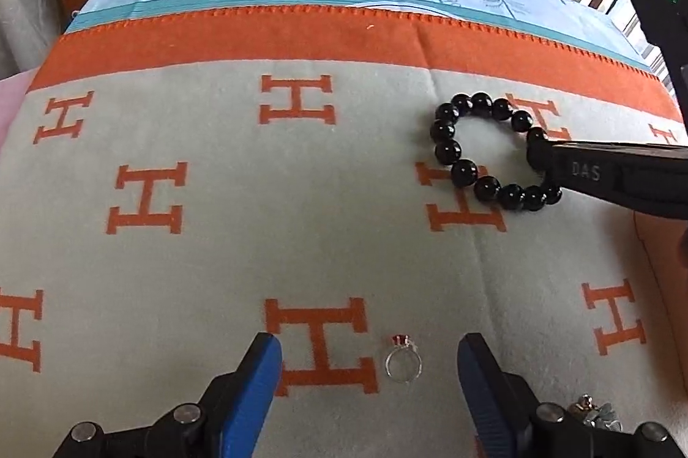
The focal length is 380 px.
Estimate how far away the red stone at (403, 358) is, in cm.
17.1
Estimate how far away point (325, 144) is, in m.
0.20
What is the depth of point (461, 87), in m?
0.24
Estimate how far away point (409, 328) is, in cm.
16.8
